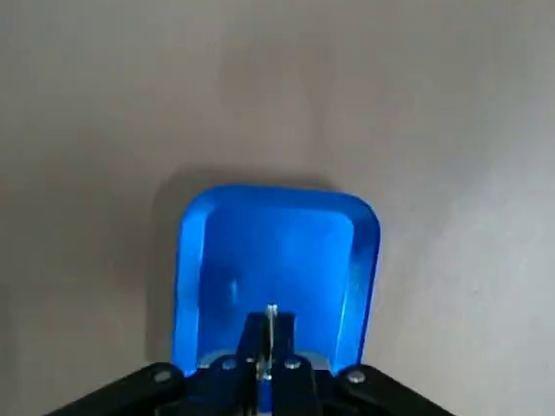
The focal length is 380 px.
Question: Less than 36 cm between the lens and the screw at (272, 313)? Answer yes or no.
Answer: yes

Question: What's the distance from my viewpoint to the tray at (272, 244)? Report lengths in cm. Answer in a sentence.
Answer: The tray at (272, 244) appears at a camera distance of 15.0 cm.

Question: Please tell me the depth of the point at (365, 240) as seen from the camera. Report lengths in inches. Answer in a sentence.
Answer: From the lens, the point at (365, 240) is about 6.0 in away.

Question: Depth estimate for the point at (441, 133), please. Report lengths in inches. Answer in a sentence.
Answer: Looking through the camera, the point at (441, 133) is about 6.9 in away.

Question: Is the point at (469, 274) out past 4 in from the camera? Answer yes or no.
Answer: yes

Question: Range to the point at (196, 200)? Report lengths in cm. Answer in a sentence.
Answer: Measured from the camera, the point at (196, 200) is 14.8 cm away.

